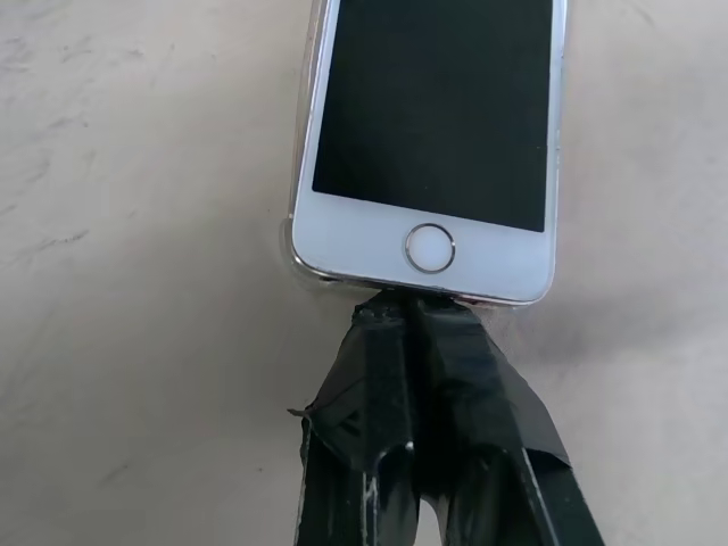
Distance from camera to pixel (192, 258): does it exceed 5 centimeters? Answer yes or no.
Yes
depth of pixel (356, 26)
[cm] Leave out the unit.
9.3
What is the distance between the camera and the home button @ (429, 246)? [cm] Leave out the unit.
9.2
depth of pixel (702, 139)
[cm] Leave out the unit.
12.2
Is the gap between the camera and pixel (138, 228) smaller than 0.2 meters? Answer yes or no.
Yes
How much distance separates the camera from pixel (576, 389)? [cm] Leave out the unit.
10.7
